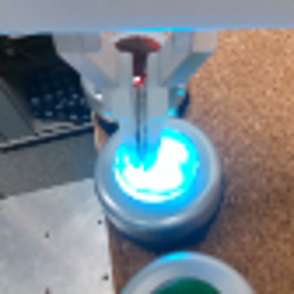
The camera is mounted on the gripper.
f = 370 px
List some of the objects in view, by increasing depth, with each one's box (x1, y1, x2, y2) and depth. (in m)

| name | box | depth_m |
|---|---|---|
| glowing blue button | [116, 130, 200, 203] | 0.179 |
| perforated metal plate | [0, 178, 116, 294] | 0.665 |
| black keyboard | [28, 66, 91, 122] | 1.699 |

